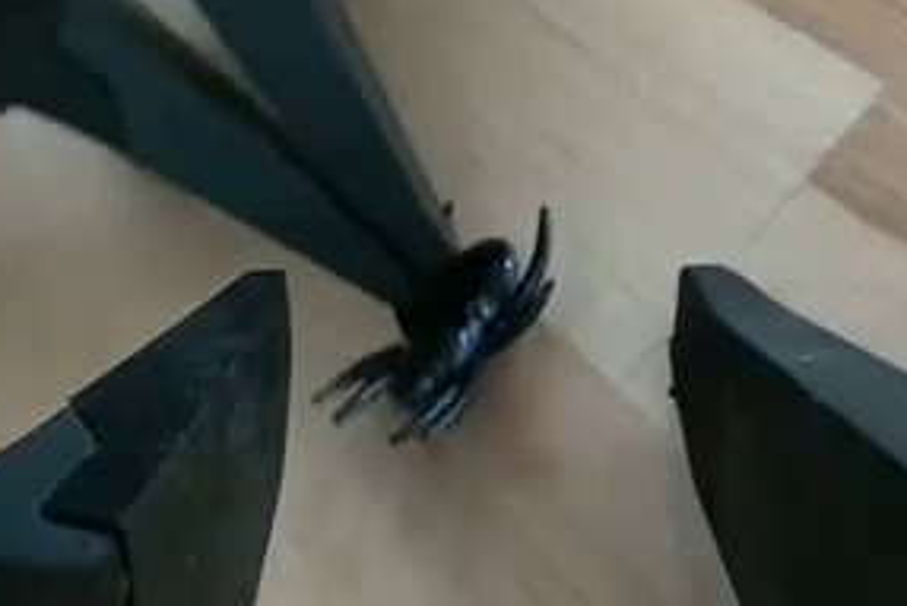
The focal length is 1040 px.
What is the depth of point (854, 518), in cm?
7.4
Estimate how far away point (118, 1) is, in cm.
12.3
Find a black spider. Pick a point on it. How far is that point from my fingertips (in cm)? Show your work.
Where the fingertips would meet: pixel (500, 334), depth ≈ 10.9 cm
Black spider: pixel (480, 306), depth ≈ 11.3 cm
Ahead = object depth - fingertip depth = 11.3 - 10.9 = 0.4 cm
Right of the fingertips ≈ -0.2 cm
Down from the fingertips ≈ -0.2 cm
Total distance = sqrt(ahead^2 + right^2 + down^2) = sqrt(0.4^2 + (-0.2)^2 + (-0.2)^2) = 0.5 cm
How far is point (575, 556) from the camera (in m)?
0.105
